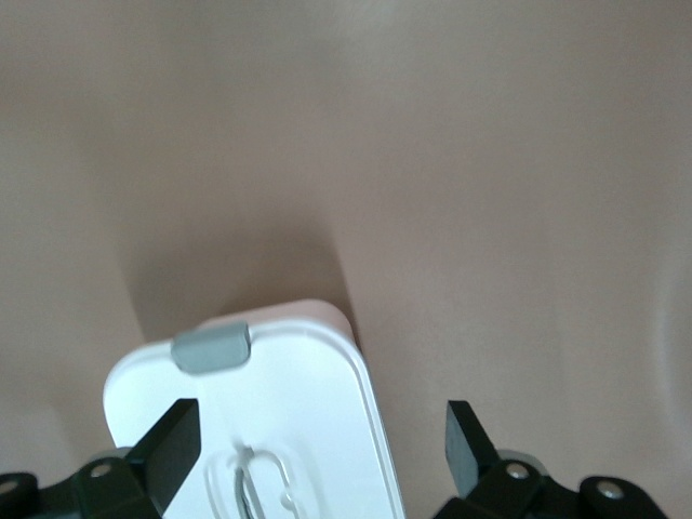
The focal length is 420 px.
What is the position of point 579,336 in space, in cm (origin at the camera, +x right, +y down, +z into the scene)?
(26.5, 8.4, 48.0)

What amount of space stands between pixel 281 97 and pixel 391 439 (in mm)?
420

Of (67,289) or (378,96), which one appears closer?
(378,96)

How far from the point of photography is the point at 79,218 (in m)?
0.476

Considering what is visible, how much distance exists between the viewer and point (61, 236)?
18.96 inches

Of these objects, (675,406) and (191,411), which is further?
(675,406)

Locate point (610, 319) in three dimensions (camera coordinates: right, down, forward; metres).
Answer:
(0.297, 0.063, 0.473)

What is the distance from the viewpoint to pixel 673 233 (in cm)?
44.8

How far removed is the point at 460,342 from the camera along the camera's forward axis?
0.488 metres

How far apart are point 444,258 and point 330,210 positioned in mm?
138

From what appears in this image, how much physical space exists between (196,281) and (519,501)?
17.71 inches

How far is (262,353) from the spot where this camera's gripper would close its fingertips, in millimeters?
179

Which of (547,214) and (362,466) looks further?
(547,214)

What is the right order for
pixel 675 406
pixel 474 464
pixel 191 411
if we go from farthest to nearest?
pixel 675 406, pixel 191 411, pixel 474 464

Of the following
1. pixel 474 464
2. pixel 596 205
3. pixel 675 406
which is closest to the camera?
pixel 474 464

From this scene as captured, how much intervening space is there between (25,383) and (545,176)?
67.1 cm

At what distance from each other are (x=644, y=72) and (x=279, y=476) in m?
0.521

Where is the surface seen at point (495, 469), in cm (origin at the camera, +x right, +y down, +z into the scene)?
(3.8, 5.3, 10.7)

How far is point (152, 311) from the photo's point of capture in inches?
19.59

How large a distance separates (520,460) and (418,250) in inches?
14.41

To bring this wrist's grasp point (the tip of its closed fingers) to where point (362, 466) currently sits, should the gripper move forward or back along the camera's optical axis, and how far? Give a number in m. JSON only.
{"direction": "forward", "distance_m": 0.195}

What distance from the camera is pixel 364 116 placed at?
0.437 meters

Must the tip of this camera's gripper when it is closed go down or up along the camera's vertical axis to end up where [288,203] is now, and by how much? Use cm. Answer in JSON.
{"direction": "up", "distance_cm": 12.9}

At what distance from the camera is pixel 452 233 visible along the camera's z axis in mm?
460

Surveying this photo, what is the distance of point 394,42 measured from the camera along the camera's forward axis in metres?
0.419

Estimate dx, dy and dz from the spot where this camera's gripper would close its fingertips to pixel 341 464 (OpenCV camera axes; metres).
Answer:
(0.003, 0.111, 0.196)

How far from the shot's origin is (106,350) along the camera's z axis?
0.513 metres
